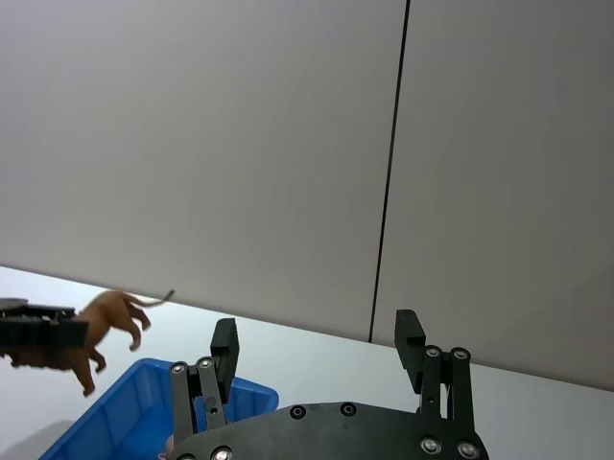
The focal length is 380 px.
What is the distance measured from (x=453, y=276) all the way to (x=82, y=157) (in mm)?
617

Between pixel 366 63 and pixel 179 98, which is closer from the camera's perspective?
pixel 366 63

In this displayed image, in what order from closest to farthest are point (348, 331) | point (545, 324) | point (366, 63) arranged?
point (366, 63) < point (545, 324) < point (348, 331)

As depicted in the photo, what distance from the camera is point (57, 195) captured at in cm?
67.7

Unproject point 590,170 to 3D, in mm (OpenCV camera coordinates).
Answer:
(321, -68, 422)

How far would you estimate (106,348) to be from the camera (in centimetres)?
56.3

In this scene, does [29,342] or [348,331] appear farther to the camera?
[348,331]

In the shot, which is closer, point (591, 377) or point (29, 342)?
point (29, 342)

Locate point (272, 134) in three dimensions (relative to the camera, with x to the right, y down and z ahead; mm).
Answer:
(-44, -131, 518)

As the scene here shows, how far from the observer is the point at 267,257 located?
59.3 cm

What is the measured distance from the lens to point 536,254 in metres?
0.471

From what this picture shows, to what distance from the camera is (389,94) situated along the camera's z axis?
0.457 meters

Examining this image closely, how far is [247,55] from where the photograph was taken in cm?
49.1

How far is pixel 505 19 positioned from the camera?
0.397 metres

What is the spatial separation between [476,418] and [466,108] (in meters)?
0.372

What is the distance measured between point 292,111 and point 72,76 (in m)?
0.361

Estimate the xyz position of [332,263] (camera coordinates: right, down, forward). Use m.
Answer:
(0.040, 0.049, 0.562)

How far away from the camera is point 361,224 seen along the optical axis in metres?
0.527

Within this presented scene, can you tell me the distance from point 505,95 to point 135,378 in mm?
528

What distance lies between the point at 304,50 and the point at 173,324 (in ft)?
1.513

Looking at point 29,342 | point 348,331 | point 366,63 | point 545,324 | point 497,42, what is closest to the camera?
point 29,342

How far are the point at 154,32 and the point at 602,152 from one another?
576 millimetres

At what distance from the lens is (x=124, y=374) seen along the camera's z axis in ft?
1.389
